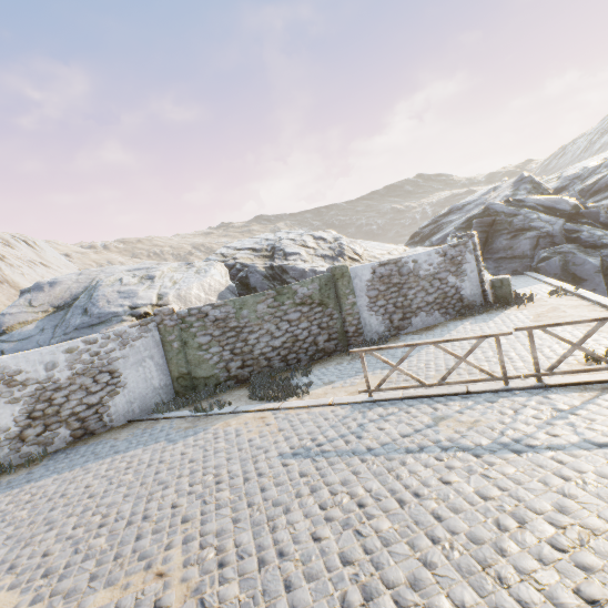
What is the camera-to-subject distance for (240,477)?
6.61 metres

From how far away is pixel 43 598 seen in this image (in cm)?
483

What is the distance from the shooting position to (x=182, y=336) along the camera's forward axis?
1188cm

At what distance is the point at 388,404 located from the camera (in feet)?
26.8

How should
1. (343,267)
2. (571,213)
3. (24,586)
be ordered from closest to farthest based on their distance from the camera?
(24,586) < (343,267) < (571,213)

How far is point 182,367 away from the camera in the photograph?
11.9m

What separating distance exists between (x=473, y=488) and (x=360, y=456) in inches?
76.1

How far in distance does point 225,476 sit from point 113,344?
6.58 m

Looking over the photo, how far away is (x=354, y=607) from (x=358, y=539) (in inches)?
34.0

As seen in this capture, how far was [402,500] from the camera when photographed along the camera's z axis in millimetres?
5073

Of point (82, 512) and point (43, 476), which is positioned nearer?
point (82, 512)

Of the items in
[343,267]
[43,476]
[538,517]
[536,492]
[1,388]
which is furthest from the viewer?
[343,267]

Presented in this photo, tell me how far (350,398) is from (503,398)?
3299 mm

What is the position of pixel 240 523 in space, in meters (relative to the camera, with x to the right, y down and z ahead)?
(-0.96, 3.25, 5.39)

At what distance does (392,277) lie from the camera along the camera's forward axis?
544 inches

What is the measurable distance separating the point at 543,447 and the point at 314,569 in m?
3.79

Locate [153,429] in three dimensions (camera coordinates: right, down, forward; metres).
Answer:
(-4.25, 3.54, 10.07)

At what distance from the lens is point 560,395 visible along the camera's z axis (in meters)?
6.83

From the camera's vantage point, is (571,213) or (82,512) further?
(571,213)

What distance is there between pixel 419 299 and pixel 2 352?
1515 cm

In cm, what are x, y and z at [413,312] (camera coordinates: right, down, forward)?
(429, 32, 1409)

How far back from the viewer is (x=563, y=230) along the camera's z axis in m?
20.6

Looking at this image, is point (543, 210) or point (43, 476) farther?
point (543, 210)
